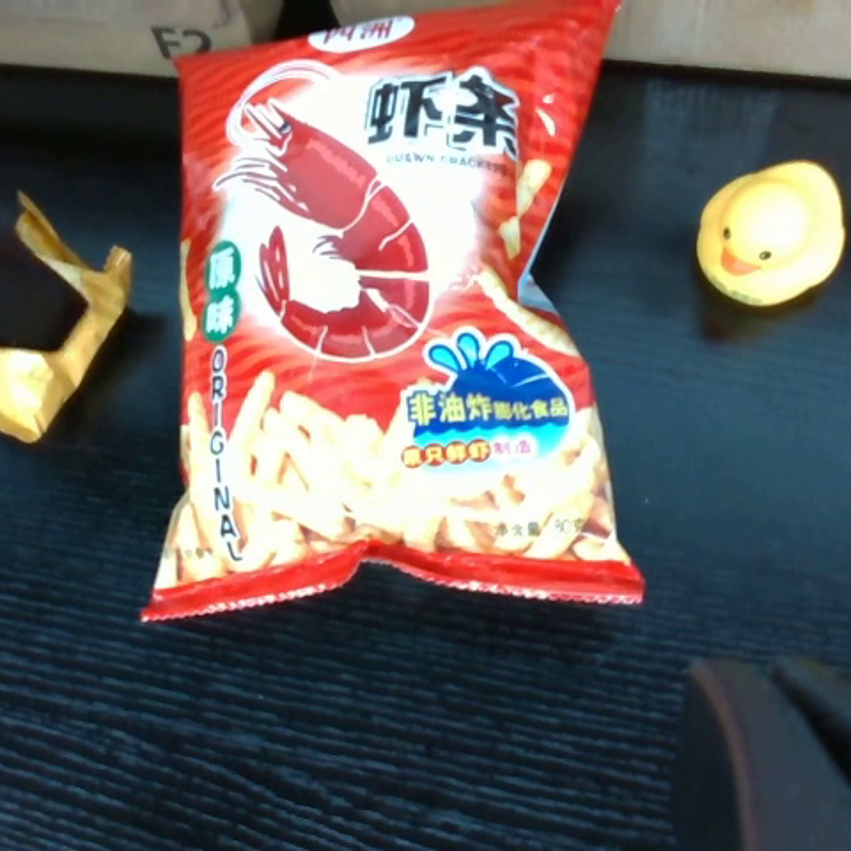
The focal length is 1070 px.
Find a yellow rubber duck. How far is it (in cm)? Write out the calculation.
Position in the image: (772, 231)
Edge pixels: (752, 175), (791, 298)
Span in pixels = sqrt((791 - 752)^2 + (298 - 175)^2) = 129 px
Actual span: about 4.5 cm
Depth = focal length * actual span / span in pixels = 1070 * 4.5 / 129 = 37.3 cm
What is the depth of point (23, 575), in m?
0.396
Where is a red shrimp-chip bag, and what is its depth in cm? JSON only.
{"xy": [387, 412], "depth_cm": 32.9}
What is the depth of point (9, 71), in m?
0.484
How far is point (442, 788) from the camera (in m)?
0.347
